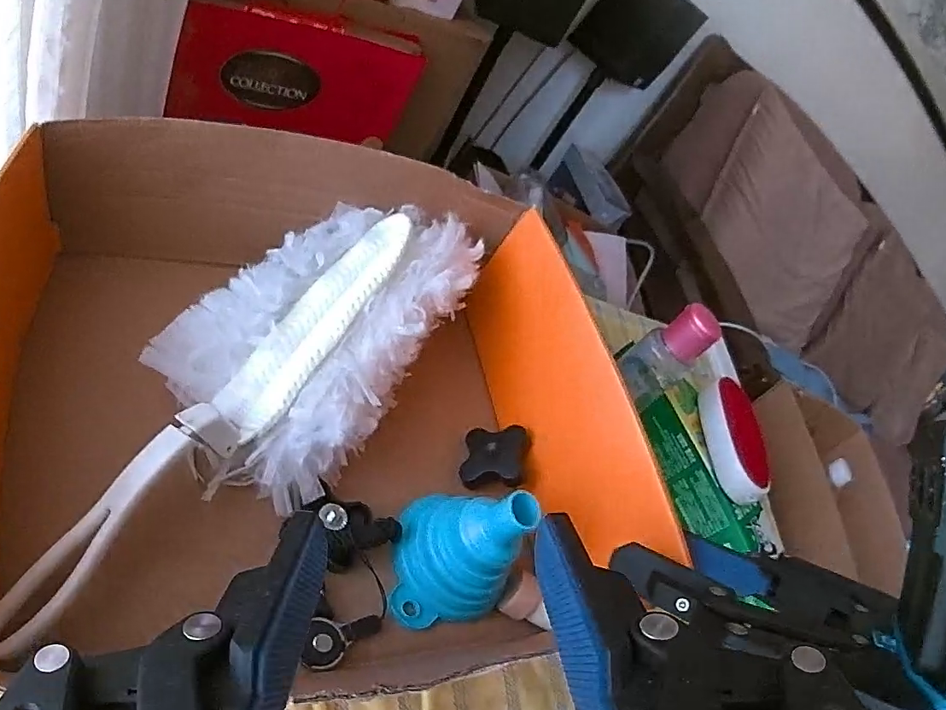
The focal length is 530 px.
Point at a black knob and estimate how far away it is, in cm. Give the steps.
Position in the image: (495, 454)
Opposite edges: (462, 460), (528, 455)
Apparent size = √((528 - 462)² + (460 - 455)²) = 66 px
True size ≈ 3.7 cm
Distance = focal length · true size / apparent size = 530 · 3.7 / 66 = 29.7 cm
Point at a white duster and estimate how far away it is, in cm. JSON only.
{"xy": [323, 321], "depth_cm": 24.8}
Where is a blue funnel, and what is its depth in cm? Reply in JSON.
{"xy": [464, 560], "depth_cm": 21.4}
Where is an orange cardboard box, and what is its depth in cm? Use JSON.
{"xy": [532, 355], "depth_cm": 30.5}
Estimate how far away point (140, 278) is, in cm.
27.1
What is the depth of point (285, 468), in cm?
22.1
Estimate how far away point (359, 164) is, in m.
0.274
